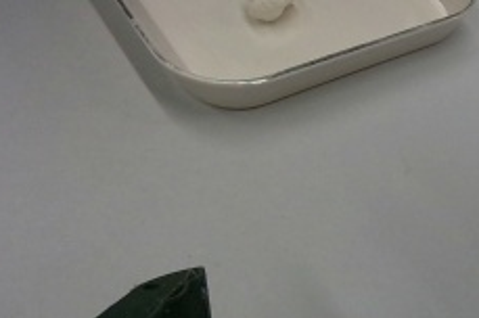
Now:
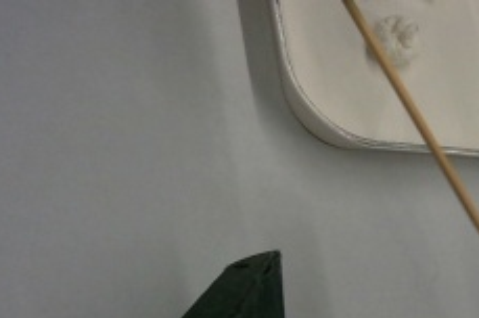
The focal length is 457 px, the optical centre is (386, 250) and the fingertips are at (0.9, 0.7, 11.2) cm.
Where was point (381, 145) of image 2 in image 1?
[278, 74]
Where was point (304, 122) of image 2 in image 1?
[205, 99]
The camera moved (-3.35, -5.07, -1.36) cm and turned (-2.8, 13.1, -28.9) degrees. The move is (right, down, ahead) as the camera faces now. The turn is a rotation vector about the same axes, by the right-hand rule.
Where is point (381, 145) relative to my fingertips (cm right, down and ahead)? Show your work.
In image 1: (278, 74)
Lens distortion: small
Without the rotation = (278, 74) rotated by (2.8, -13.1, 28.9) degrees = (277, -23)
Disparity in y = -23 − 145 = -168 px
Pixels from centre = -23 − 250 = -273 px
Depth = (focal length × move down − pixels from centre × move ahead) ÷ disparity = (457 × (-5.07) − (-273) × (-1.36)) ÷ (-168) = (-2316.99 − 371.28) ÷ (-168) = -2688.27 ÷ (-168) = 16.0 cm
Right of the camera = (x − centre x) × depth ÷ focal length = (381 − 386) × 16.0 ÷ 457 = -0.2 cm
Down from the camera = (y − centre y) × depth ÷ focal length = (145 − 250) × 16.0 ÷ 457 = -3.7 cm
From the fingertips = (right, down, depth) − fingertips = (-0.2, -3.7, 16.0) − (0.9, 0.7, 11.2) = (-1.1, -4.4, 4.8) cm
Between the fingers? no
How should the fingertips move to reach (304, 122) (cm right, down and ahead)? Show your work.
In image 1: (205, 99)
Lens distortion: small
Without the rotation = (205, 99) rotated by (2.8, -13.1, 28.9) degrees = (189, -49)
Disparity in y = -49 − 122 = -171 px
Pixels from centre = -49 − 250 = -299 px
Depth = (focal length × move down − pixels from centre × move ahead) ÷ disparity = (457 × (-5.07) − (-299) × (-1.36)) ÷ (-171) = (-2316.99 − 406.64) ÷ (-171) = -2723.63 ÷ (-171) = 15.9 cm
Right of the camera = (x − centre x) × depth ÷ focal length = (304 − 386) × 15.9 ÷ 457 = -2.9 cm
Down from the camera = (y − centre y) × depth ÷ focal length = (122 − 250) × 15.9 ÷ 457 = -4.5 cm
From the fingertips = (right, down, depth) − fingertips = (-2.9, -4.5, 15.9) − (0.9, 0.7, 11.2) = (-3.8, -5.2, 4.7) cm
Between the fingers? no
